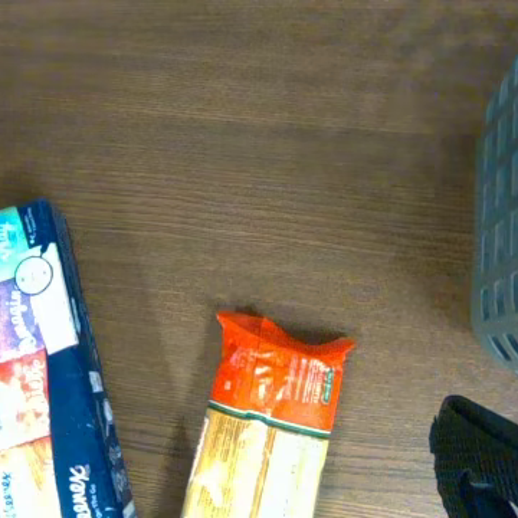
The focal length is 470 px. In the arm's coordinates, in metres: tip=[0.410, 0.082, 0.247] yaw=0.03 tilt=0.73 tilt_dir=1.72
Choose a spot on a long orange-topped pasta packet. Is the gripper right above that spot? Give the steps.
Long orange-topped pasta packet: at (259, 458)
Where the gripper would land: (240, 397)
Offset right in the picture: about 0.013 m
Offset up in the picture: about -0.037 m
Picture right, in the arm's axes = (cos(yaw), sin(yaw)) = (cos(0.03), sin(0.03)) = (1.000, 0.030)
Picture up, in the arm's axes = (-sin(yaw), cos(yaw)) = (-0.030, 1.000)
Move = offset right * picture right + offset up * picture up = 0.013 * (1.000, 0.030) + (-0.037) * (-0.030, 1.000) = (0.014, -0.037) m
New position = tip + move = (0.410, 0.082) + (0.014, -0.037) = (0.424, 0.045) m
Length of the move = sqrt(0.014^2 + (-0.037)^2) = 0.040 m
Lined up (within 0.02 m)? 0.040 >= 0.02, so no
